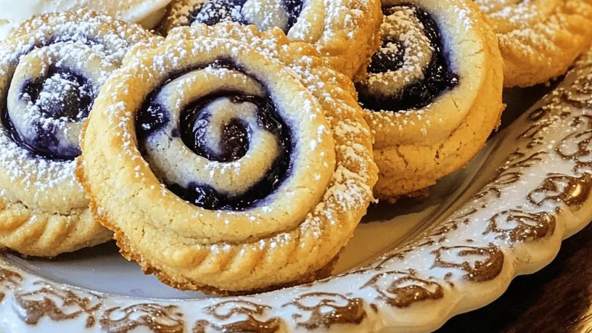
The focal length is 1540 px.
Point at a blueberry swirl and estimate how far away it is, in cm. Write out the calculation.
Pixel: (228, 159)
Edges: (86, 128), (369, 190)
Size in pixels = √((369 - 86)² + (190 - 128)²) = 290 px
Actual size ≈ 6.9 cm
Distance = focal length × actual size / size in pixels = 1540 × 6.9 / 290 = 36.6 cm
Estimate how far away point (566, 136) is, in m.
0.410
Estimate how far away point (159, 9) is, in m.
0.431
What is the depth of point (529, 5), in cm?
43.8
